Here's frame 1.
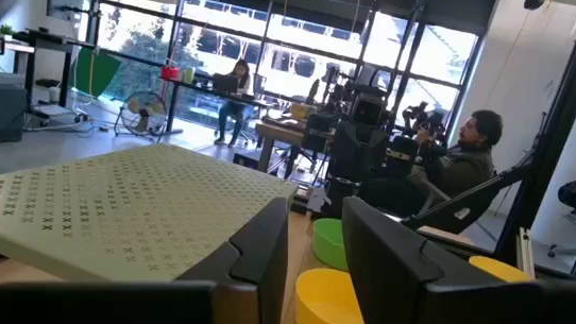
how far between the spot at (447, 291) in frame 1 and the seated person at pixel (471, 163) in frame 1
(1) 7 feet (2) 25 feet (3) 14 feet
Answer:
1
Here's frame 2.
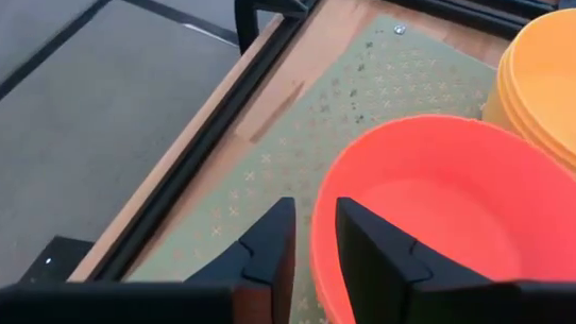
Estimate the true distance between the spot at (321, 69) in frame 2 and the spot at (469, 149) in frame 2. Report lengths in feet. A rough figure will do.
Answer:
1 foot
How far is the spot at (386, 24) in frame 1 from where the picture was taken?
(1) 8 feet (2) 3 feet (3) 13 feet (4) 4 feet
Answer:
3
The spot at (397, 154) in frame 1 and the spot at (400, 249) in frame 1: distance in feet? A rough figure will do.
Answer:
2 feet
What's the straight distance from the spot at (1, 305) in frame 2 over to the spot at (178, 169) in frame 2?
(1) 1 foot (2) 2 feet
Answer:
1
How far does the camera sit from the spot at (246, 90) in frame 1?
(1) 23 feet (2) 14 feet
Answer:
2
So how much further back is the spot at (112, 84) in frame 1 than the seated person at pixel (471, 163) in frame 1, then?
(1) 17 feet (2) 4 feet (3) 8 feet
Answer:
3
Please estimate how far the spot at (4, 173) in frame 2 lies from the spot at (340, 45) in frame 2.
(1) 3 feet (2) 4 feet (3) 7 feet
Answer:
2
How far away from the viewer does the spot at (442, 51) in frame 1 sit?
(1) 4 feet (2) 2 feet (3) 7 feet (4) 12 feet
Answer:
4
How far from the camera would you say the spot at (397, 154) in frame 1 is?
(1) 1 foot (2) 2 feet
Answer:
2
